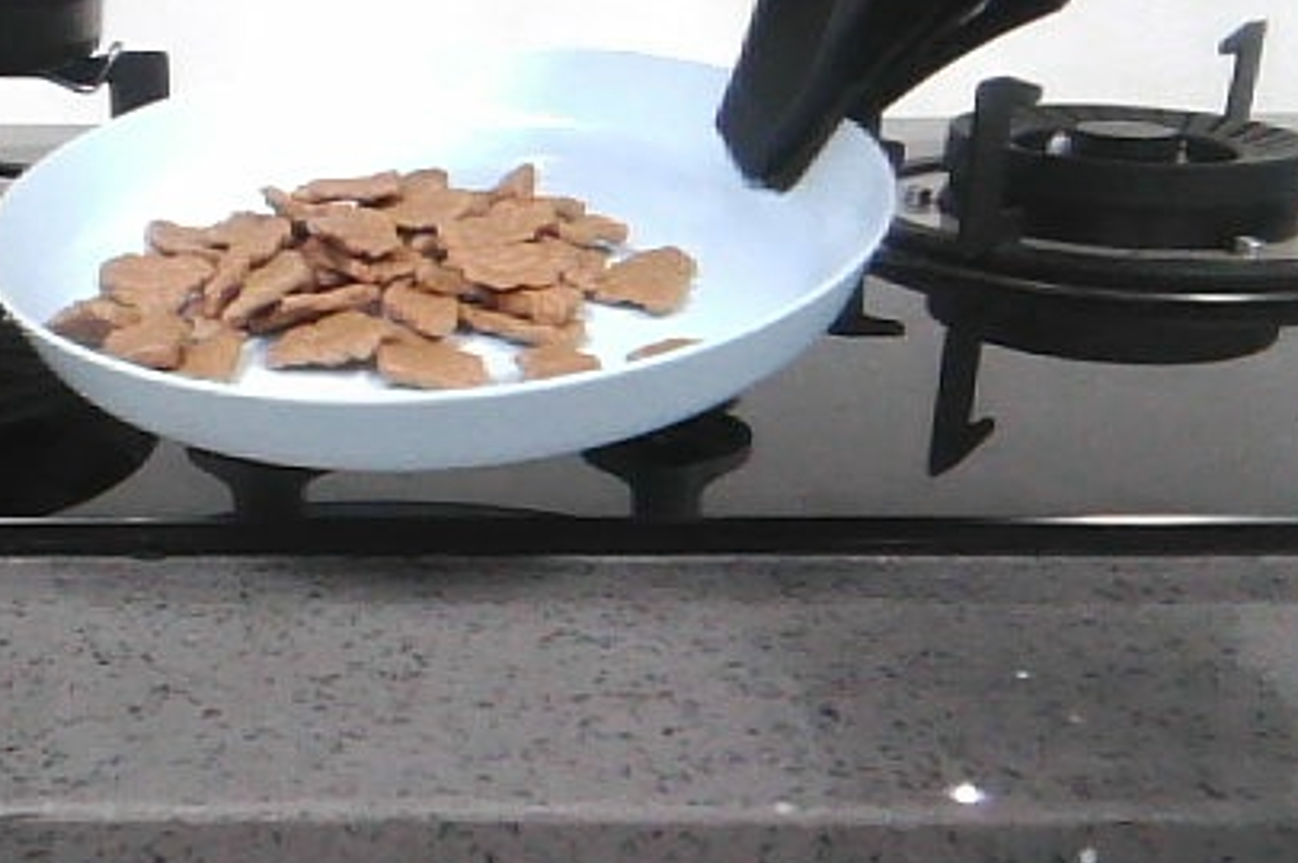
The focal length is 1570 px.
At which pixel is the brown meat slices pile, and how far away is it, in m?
(455, 279), 0.302 m
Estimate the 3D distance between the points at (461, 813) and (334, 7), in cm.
61.6
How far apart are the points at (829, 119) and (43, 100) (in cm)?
54.6
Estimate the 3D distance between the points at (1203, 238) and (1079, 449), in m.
0.07
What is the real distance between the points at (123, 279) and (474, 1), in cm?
50.2
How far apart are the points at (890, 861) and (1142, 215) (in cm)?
31.1
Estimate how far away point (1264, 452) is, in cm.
83.5
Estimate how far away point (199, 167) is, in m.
0.39
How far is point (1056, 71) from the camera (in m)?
0.77
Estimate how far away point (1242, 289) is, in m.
0.44
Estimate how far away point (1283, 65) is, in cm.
76.8
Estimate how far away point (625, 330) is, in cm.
30.1
